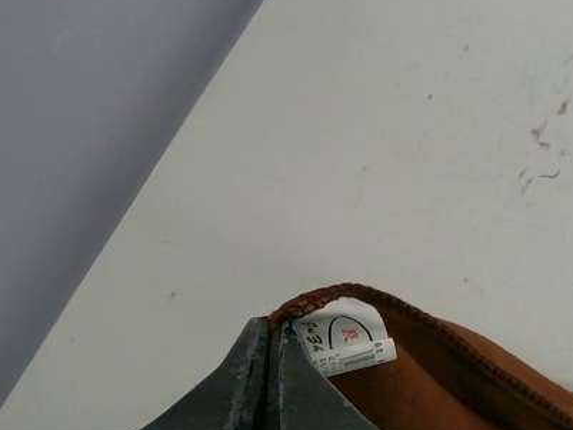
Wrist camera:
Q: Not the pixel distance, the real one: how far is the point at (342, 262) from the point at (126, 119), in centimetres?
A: 24.0
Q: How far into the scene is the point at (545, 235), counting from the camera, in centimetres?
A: 39.7
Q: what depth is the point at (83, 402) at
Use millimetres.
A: 409
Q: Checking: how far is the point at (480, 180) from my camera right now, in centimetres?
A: 42.9
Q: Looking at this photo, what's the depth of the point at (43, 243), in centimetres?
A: 46.3
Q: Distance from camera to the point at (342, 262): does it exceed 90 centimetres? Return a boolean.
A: false
